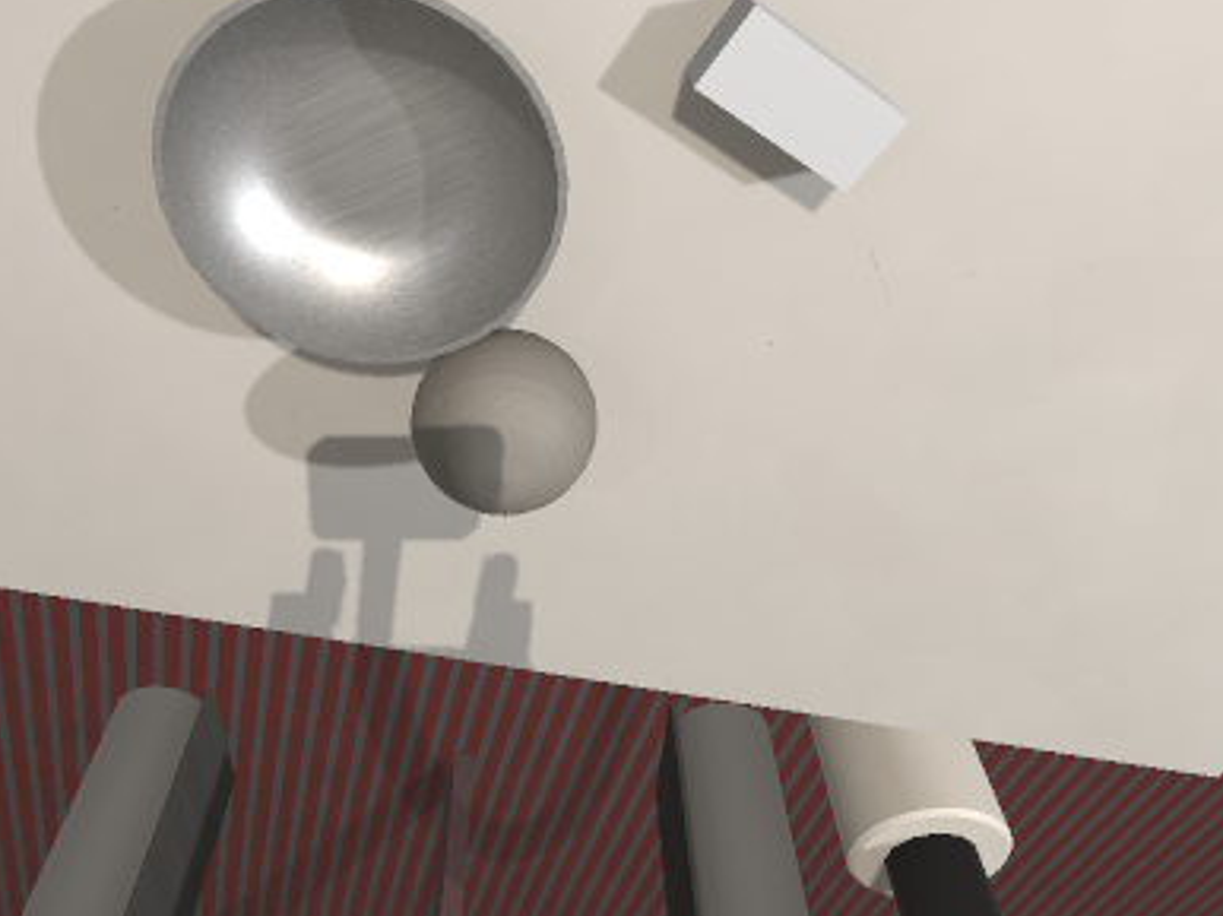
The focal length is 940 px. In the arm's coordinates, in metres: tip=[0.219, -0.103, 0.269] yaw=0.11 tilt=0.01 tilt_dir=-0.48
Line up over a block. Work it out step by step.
Block: pixel (793, 93)
Going straight down, the gripper lands at: (506, 136)
Offset right in the picture ≈ 0.087 m
Offset up in the picture ≈ 0.020 m
Picture right, in the arm's axes = (cos(yaw), sin(yaw)) = (cos(0.11), sin(0.11)) = (0.994, 0.110)
Picture up, in the arm's axes = (-sin(yaw), cos(yaw)) = (-0.110, 0.994)
Move = offset right × picture right + offset up × picture up = 0.087 × (0.994, 0.110) + 0.020 × (-0.110, 0.994) = (0.084, 0.029) m
Goal = tip + move = (0.219, -0.103) + (0.084, 0.029) = (0.303, -0.074) m
Length of the move = √(0.084² + 0.029²) = 0.089 m
Already lined up (within 0.02 m)? 0.089 ≥ 0.02, so no
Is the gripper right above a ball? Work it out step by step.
Ball: pixel (505, 423)
Going straight down, the gripper lands at: (506, 136)
Offset right in the picture ≈ 0.001 m
Offset up in the picture ≈ -0.079 m
Picture right, in the arm's axes = (cos(yaw), sin(yaw)) = (cos(0.11), sin(0.11)) = (0.994, 0.110)
Picture up, in the arm's axes = (-sin(yaw), cos(yaw)) = (-0.110, 0.994)
Move = offset right × picture right + offset up × picture up = 0.001 × (0.994, 0.110) + (-0.079) × (-0.110, 0.994) = (0.010, -0.078) m
Goal = tip + move = (0.219, -0.103) + (0.010, -0.078) = (0.229, -0.181) m
Length of the move = √(0.010² + (-0.078)²) = 0.079 m
Lined up (within 0.02 m)? 0.079 ≥ 0.02, so no
